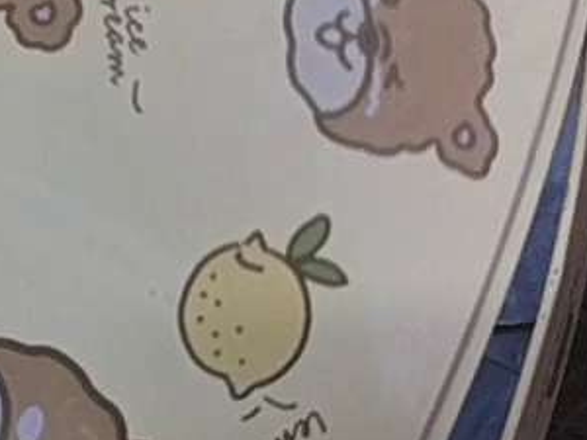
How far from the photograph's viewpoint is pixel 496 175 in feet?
0.30

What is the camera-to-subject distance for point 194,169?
89 millimetres

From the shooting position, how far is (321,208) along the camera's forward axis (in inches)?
3.52

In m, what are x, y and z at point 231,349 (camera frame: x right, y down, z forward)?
(-0.008, 0.017, 0.088)

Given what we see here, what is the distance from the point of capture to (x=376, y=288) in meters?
0.09

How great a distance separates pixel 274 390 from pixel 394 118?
0.04 metres

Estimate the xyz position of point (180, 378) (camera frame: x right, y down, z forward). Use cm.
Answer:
(-1.5, 2.1, 8.7)

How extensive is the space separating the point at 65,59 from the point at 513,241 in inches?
2.66

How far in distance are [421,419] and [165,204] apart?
0.05 m

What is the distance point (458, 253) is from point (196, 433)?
44mm

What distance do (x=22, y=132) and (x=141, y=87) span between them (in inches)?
0.71

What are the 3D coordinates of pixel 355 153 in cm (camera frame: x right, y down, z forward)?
(0.8, -0.9, 9.0)

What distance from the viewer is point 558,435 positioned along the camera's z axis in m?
0.13

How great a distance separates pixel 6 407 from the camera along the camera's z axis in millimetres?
86

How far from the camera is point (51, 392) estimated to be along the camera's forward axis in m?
0.09

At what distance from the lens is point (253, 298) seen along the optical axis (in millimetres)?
88

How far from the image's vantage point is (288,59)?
0.294 ft
